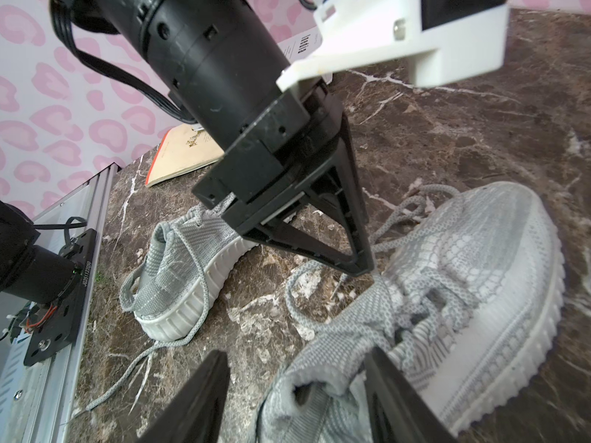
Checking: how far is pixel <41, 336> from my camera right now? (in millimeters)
~318 millimeters
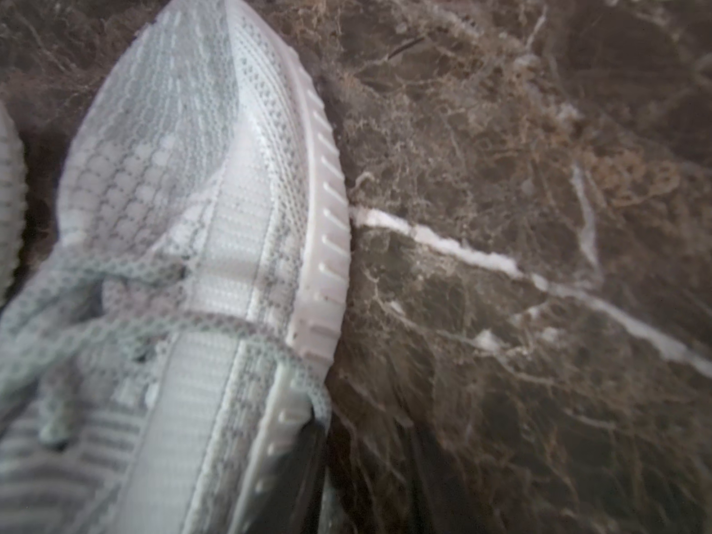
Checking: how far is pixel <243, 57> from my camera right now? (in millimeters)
~99 millimeters
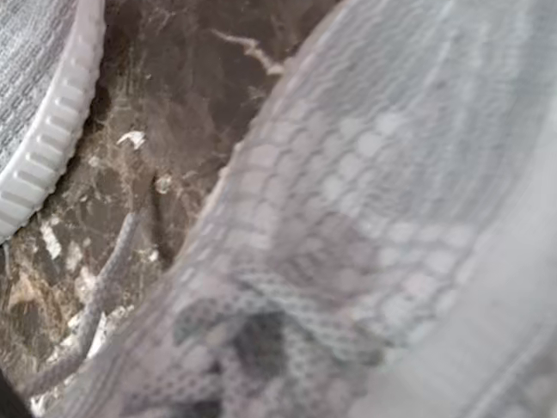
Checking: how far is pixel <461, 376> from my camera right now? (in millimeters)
~127 millimeters
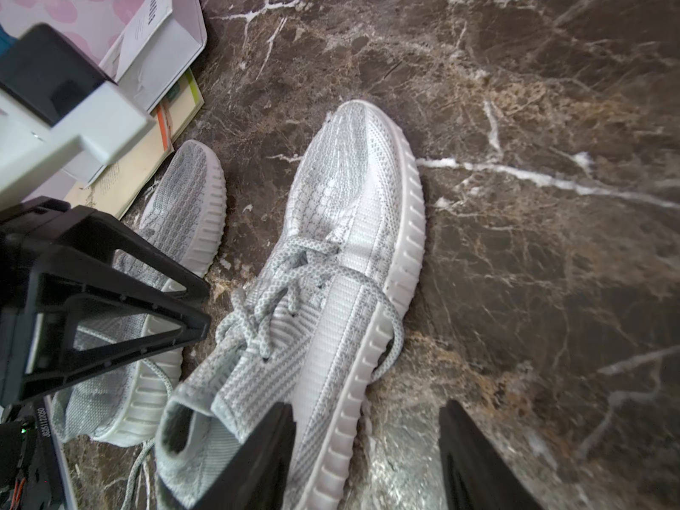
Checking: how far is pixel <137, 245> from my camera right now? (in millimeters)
~177 millimeters
